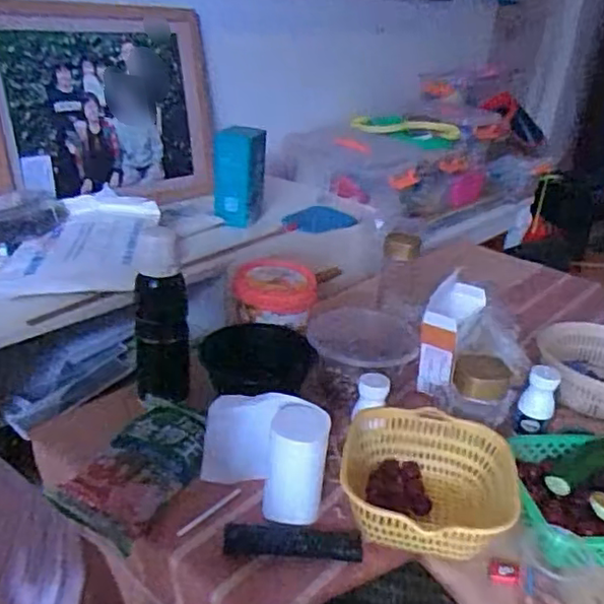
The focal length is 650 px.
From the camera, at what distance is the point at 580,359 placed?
42.50 inches

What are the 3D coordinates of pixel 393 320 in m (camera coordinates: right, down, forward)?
(0.143, 0.029, 1.005)

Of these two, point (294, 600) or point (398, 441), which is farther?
point (398, 441)

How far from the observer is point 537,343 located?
110.8 cm

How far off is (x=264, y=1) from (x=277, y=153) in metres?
0.347

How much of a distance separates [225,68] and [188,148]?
232 mm

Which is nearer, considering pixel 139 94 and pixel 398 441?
pixel 398 441

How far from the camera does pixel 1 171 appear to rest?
1.124 meters

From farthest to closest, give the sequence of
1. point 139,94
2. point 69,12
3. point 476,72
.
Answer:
point 476,72 → point 139,94 → point 69,12

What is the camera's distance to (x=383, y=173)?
153.0 centimetres

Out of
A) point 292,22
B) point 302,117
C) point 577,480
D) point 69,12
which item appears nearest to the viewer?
point 577,480

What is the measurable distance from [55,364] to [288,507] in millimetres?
489

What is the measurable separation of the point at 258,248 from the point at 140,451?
0.552m

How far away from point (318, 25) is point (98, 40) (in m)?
0.567

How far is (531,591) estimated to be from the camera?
653 millimetres

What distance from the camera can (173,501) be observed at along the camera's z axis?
28.48 inches

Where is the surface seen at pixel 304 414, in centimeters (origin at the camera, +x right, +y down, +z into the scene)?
(0.2, 12.4, 70.7)

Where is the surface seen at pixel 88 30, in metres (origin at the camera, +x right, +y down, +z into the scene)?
(-0.383, -0.487, 1.198)

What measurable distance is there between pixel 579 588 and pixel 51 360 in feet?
2.590

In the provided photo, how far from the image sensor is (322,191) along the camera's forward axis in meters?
1.531

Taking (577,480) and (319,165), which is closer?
(577,480)

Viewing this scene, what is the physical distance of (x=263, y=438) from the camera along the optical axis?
0.763 metres

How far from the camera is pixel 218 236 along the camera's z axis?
4.035ft
